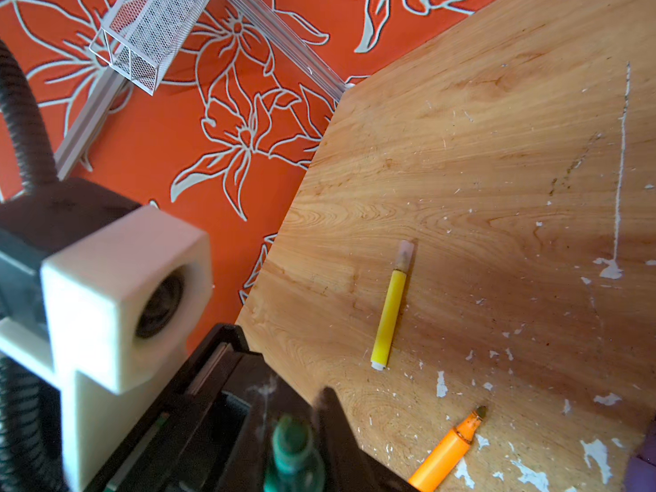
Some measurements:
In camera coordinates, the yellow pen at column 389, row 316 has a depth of 0.327 meters.
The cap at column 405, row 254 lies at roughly 0.350 meters from the camera.
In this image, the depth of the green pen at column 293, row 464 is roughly 0.065 meters.
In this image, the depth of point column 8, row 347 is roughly 0.070 meters.
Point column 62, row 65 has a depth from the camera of 0.481 meters.
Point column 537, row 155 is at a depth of 0.293 meters.
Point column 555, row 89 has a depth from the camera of 0.308 meters.
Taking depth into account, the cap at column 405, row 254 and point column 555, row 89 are 0.204 meters apart.
